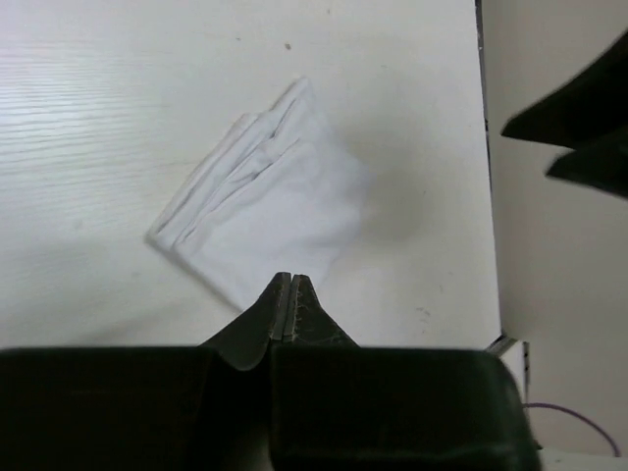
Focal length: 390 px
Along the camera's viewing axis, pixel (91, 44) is 10.6 inches out.
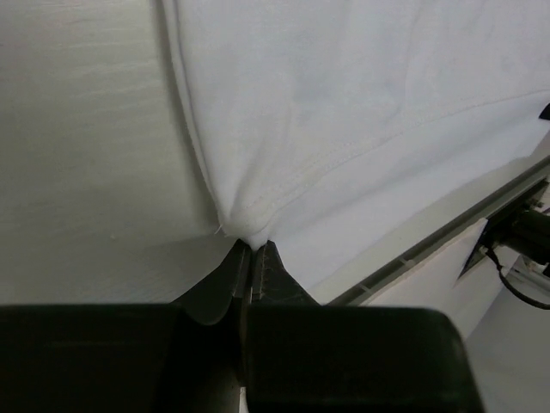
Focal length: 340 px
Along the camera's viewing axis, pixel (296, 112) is 5.6 inches out.
